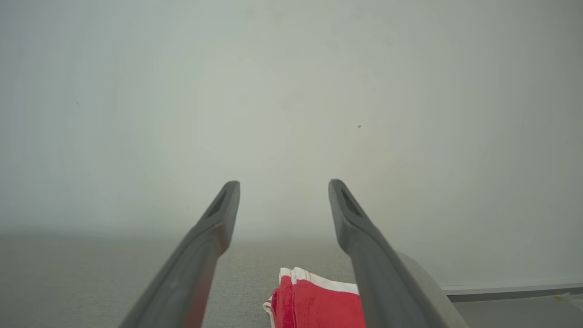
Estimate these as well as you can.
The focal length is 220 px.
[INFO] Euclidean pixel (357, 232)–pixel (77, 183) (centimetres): 67.3
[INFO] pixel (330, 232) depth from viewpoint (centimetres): 55.5
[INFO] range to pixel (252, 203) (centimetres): 52.4
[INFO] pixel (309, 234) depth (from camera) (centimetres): 55.6
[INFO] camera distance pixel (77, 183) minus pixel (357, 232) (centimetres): 42.1
